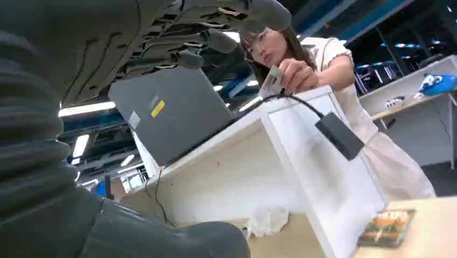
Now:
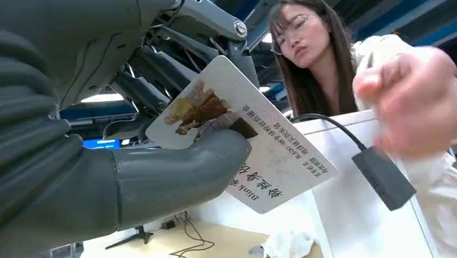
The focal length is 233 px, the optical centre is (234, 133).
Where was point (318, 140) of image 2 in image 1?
[284, 115]
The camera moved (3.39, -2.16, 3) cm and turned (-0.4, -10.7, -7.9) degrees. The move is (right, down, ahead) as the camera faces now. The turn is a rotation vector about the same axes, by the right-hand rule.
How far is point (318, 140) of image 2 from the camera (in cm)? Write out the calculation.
Same point in image 1: (284, 115)
Lens distortion: small
Corrected for the turn = (284, 115) rotated by (0.4, 10.7, 7.9) degrees = (334, 123)
Parallax in y = 123 - 140 = -17 px
Pixels from centre = 123 - 133 = -10 px
Depth = (focal length * move down - pixels from centre * move ahead) / parallax = (233 * (-2.16) - (-10) * 3) / (-17) = (-503.28 - (-30)) / (-17) = -473.28 / (-17) = 27.8 cm
